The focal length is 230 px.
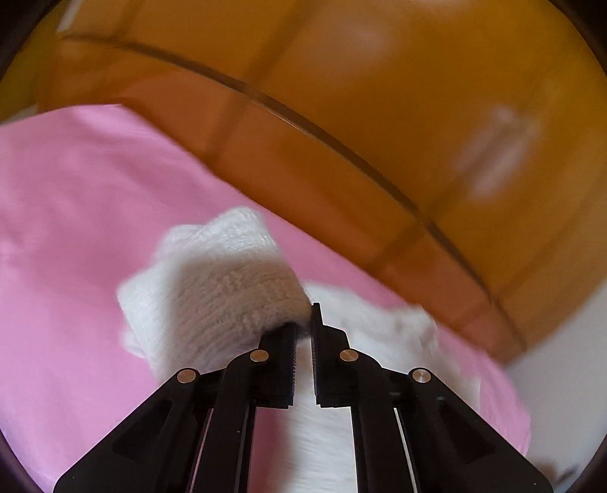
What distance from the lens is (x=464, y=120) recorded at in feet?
1.004

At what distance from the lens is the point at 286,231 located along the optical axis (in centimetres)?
41.8

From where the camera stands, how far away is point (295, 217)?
0.483 metres

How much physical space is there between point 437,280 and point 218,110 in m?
0.650

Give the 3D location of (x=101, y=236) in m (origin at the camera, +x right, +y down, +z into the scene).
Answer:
(-0.222, -0.018, 0.187)

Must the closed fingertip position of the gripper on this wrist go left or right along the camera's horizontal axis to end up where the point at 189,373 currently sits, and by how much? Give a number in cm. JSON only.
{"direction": "left", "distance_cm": 3.7}

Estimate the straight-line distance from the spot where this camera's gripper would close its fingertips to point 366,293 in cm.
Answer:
33.1

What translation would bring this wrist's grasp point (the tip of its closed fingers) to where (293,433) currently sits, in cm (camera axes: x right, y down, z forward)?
(-0.9, 13.8, 4.6)

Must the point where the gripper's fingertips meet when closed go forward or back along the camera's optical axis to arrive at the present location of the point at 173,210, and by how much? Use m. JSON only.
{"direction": "forward", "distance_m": 0.152}

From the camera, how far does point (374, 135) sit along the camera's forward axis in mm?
367

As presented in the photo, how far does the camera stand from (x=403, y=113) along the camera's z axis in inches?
12.98

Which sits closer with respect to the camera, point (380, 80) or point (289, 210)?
point (380, 80)

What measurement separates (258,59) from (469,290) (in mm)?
764

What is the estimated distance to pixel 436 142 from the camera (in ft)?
1.153

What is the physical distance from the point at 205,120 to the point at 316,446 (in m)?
0.540

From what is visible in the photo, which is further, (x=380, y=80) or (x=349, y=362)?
(x=380, y=80)

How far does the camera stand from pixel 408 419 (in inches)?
2.05

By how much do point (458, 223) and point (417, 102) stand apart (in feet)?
0.930

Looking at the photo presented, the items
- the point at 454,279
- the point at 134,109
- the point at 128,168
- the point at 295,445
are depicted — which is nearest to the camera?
the point at 295,445

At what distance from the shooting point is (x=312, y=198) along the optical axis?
1.516 feet

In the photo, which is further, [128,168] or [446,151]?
[446,151]

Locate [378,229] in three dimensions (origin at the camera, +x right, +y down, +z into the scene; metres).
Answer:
(0.161, -0.051, 0.486)

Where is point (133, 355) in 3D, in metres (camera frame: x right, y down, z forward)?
(-0.143, 0.087, 0.146)

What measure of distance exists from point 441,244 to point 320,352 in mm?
516

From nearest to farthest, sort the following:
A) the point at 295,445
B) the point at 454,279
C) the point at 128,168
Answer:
1. the point at 295,445
2. the point at 128,168
3. the point at 454,279

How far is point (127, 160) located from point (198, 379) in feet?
1.243

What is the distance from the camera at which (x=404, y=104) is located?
31.8 centimetres
